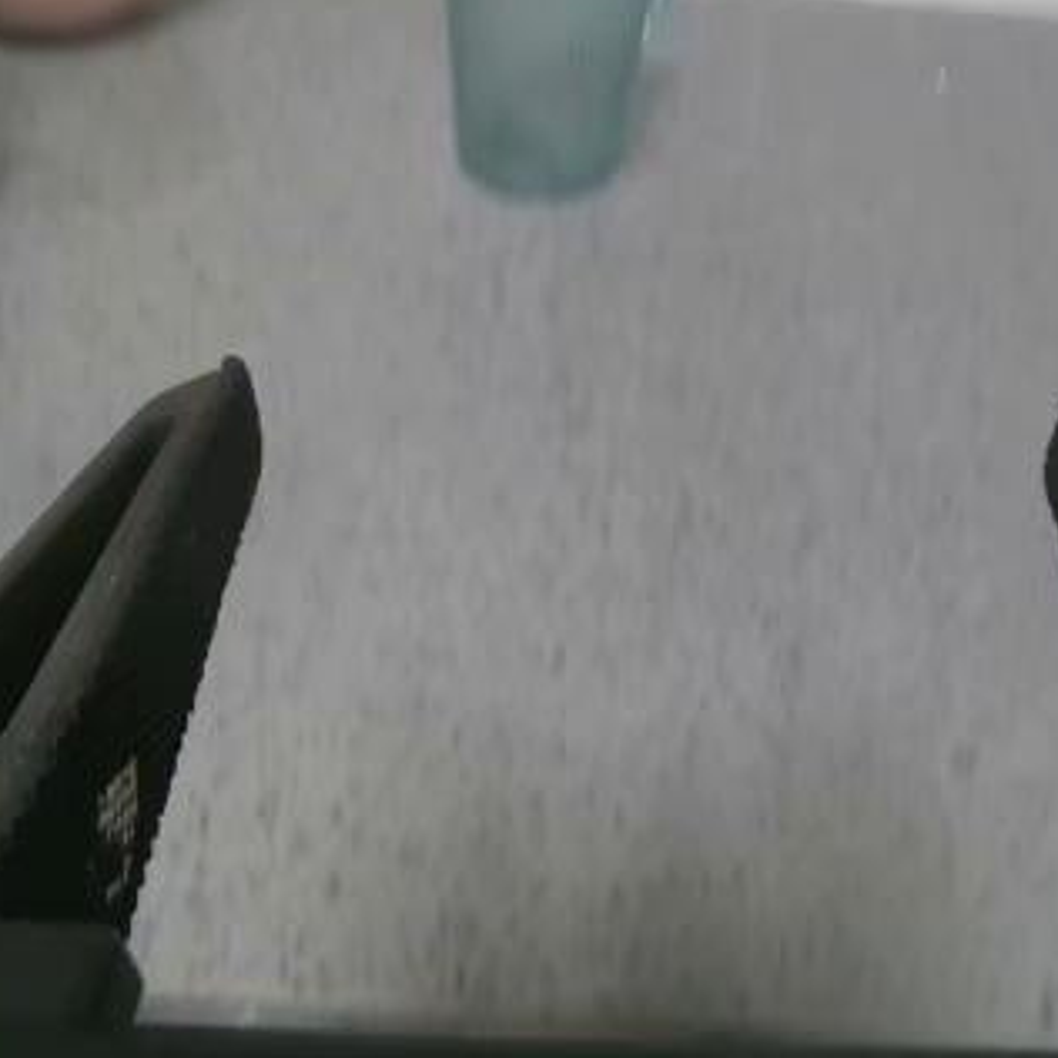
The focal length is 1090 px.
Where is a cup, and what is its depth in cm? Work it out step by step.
Location: (550, 21)
Endpoints: (446, 28), (657, 28)
Span in the image = 657 - 446 = 211 px
True span: about 8.1 cm
Depth = focal length * true span / span in the image = 1090 * 8.1 / 211 = 41.8 cm
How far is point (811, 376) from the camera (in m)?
0.388
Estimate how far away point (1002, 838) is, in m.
0.272
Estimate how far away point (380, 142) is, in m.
0.474
